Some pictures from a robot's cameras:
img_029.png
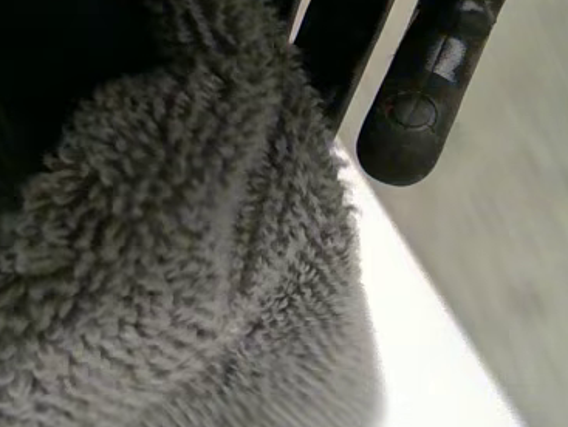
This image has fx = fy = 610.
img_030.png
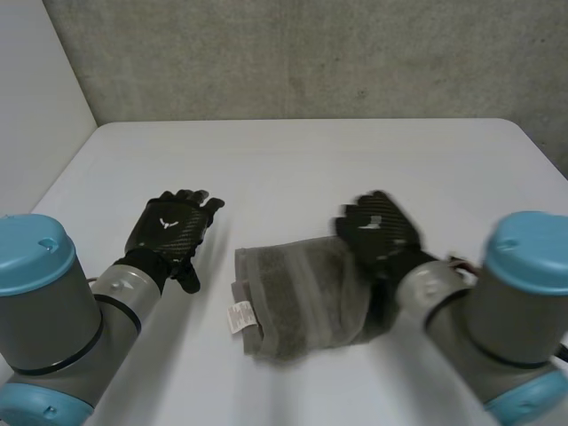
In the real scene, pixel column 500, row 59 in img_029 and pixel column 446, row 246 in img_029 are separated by 20.5 cm, point to point.
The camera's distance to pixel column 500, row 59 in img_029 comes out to 66.0 cm.
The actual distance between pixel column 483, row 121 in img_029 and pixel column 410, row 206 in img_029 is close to 11.8 cm.
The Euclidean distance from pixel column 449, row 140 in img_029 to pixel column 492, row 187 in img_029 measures 6.8 cm.
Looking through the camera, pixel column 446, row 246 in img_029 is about 68.1 cm away.
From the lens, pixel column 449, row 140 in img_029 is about 68.2 cm away.
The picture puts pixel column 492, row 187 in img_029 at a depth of 66.1 cm.
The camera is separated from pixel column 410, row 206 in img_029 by 69.9 cm.
